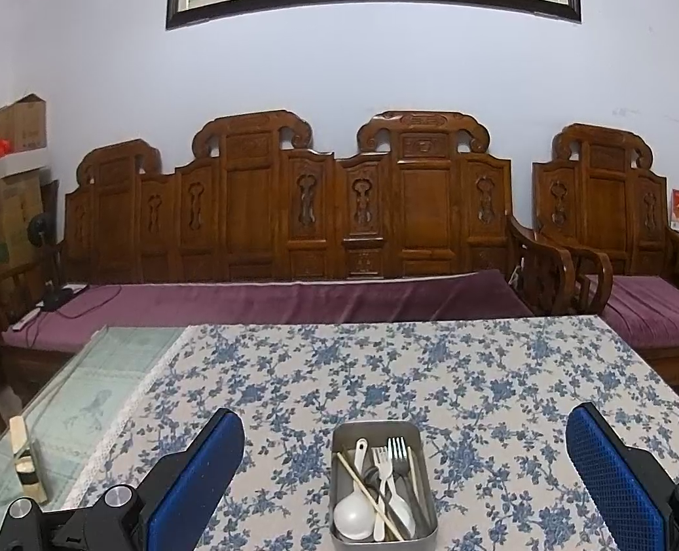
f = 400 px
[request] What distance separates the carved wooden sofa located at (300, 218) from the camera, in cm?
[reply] 160
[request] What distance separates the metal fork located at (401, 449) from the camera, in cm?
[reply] 54
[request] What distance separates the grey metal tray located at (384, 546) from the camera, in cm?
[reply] 36
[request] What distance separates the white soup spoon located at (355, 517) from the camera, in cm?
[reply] 42
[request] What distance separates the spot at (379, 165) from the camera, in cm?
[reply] 154
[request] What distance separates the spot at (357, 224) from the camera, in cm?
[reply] 157
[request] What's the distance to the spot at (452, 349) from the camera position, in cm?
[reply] 82
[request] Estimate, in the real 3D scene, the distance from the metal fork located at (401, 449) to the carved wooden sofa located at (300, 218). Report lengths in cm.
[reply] 118
